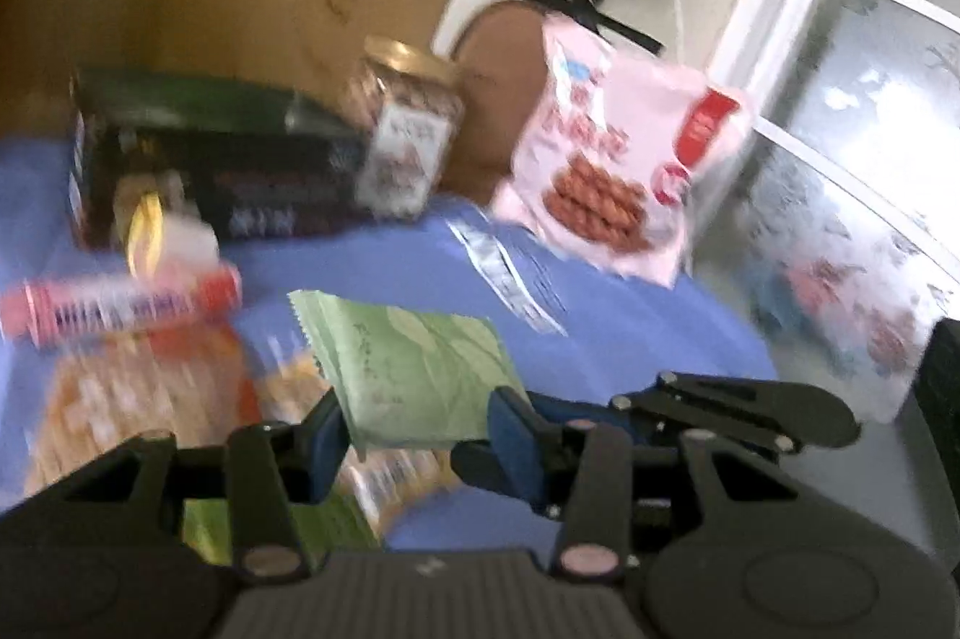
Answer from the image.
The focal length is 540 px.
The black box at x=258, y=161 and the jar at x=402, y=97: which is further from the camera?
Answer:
The jar
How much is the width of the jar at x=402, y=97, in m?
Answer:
0.098 m
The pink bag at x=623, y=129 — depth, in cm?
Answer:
48.7 cm
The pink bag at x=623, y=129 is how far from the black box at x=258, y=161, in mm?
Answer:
346 mm
